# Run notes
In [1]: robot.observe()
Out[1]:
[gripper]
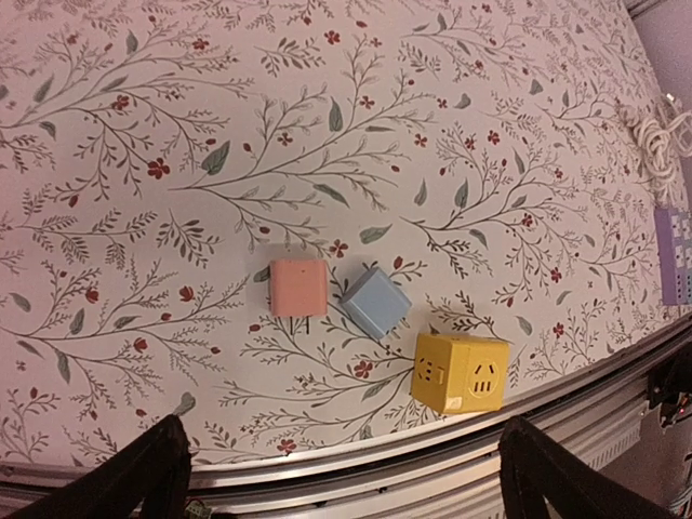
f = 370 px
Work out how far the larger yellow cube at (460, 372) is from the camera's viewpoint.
10.3 inches
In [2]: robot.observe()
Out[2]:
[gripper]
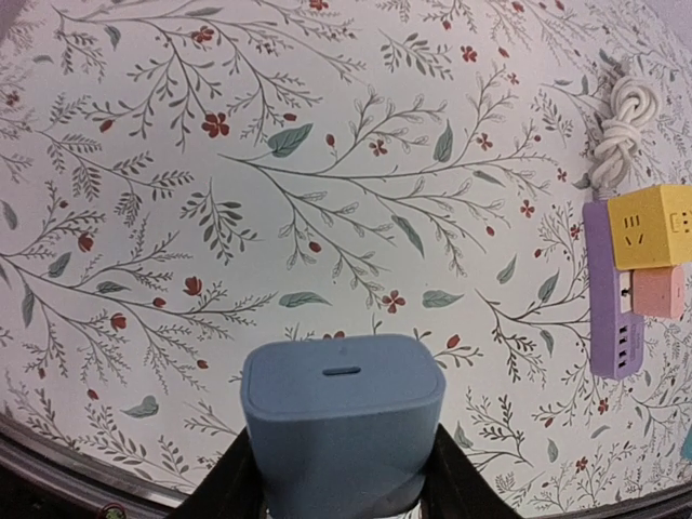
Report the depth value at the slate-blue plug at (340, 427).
2.5 inches
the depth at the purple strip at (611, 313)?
9.9 inches
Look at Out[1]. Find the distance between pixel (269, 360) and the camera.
11.1 inches
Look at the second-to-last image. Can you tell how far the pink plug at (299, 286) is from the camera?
10.5 inches
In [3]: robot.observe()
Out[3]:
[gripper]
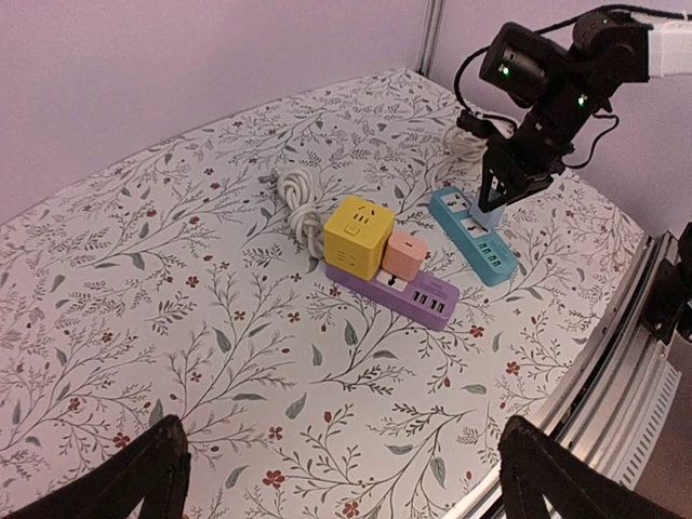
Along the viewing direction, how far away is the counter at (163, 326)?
15.2 inches
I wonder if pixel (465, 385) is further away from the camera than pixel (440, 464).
yep
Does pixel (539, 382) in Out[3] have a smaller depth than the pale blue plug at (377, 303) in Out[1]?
nope
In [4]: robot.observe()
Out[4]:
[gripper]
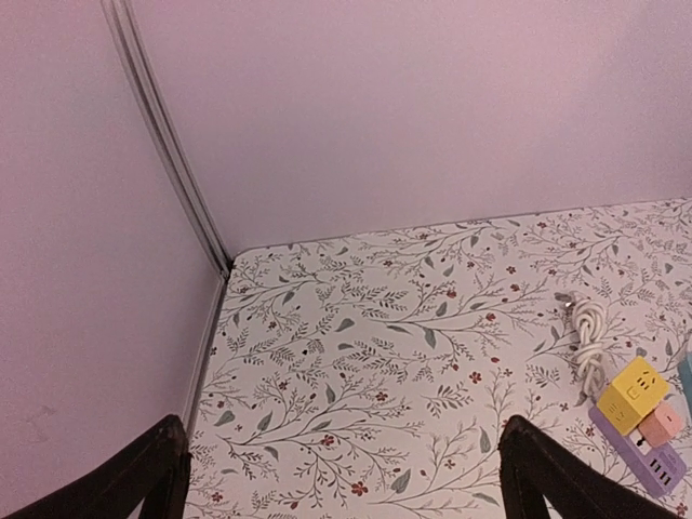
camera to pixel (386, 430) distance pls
16.6 inches
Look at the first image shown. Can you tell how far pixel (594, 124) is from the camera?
16.6 inches
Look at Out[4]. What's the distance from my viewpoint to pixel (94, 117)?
15.2 inches
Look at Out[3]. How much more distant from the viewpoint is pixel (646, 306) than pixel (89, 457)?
6.5 inches
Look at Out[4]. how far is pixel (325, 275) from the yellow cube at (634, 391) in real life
19.9 inches
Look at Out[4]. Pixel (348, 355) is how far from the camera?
20.2 inches
